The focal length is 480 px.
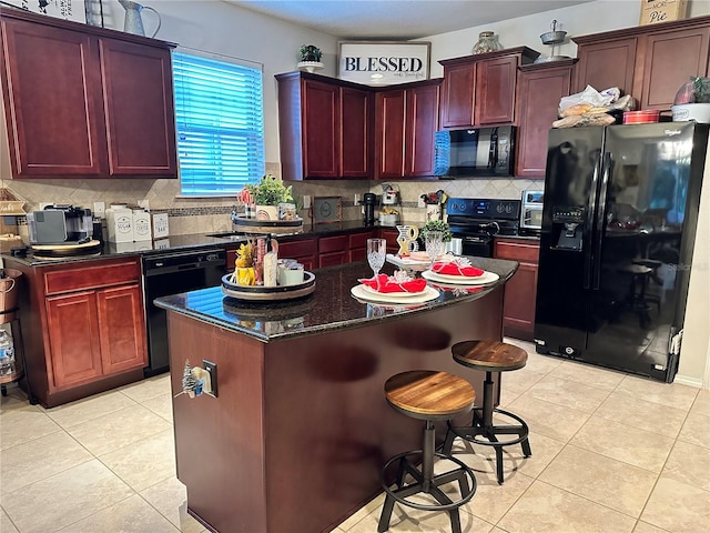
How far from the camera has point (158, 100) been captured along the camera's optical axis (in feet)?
11.9

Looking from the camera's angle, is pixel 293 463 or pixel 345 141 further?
pixel 345 141

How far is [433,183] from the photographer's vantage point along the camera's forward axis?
17.6 ft

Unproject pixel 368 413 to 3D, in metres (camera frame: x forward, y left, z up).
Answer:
(2.09, -0.06, -0.63)

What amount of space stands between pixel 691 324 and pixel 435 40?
3672mm

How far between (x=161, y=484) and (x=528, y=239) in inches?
131

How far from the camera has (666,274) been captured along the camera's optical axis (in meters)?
3.38

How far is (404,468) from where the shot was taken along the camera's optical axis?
7.03 ft

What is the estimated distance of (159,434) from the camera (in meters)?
2.73

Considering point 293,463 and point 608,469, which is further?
point 608,469

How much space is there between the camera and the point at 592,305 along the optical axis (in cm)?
371

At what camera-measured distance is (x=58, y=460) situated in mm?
2471

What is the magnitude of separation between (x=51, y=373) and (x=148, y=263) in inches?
34.6

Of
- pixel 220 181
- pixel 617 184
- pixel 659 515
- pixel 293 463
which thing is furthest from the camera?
pixel 220 181

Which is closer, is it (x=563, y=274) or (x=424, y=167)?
(x=563, y=274)

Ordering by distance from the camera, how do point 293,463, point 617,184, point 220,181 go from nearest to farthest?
point 293,463, point 617,184, point 220,181

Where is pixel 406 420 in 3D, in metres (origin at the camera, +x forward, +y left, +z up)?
(2.35, -0.25, -0.75)

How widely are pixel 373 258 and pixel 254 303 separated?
61cm

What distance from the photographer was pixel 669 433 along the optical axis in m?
2.79

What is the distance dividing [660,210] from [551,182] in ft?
2.56

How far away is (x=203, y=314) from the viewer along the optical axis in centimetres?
175

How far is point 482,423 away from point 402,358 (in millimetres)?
709

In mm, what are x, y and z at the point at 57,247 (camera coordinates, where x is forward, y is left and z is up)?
(3031, 1866, 122)
